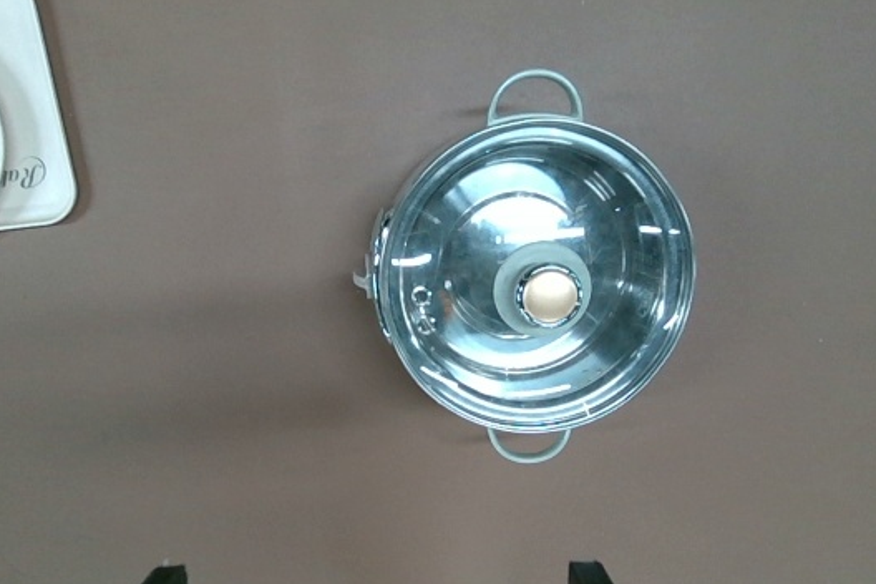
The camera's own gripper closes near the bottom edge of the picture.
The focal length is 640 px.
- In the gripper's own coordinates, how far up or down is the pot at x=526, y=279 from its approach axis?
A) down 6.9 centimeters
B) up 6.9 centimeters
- B
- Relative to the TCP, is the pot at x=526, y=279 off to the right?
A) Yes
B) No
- A
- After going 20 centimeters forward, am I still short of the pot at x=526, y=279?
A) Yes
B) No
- A
